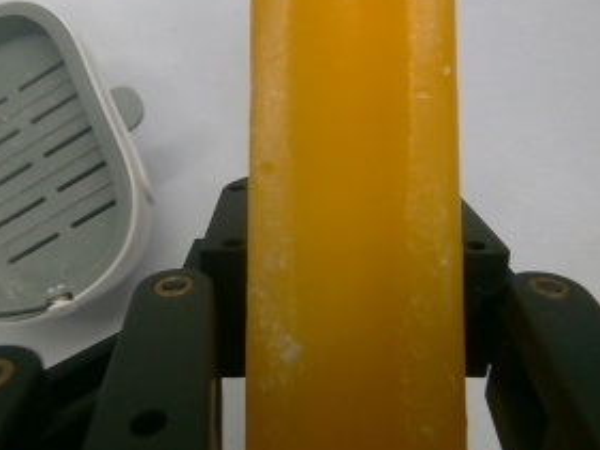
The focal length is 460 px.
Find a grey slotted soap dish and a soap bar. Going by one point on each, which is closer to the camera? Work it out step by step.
Grey slotted soap dish: pixel (13, 167), depth ~ 19.1 cm
Soap bar: pixel (355, 227), depth ~ 7.1 cm
Comparison: 7.1 < 19.1
Closer to the camera: soap bar
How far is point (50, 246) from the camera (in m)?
0.184
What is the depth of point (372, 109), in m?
0.072
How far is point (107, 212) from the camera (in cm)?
17.9
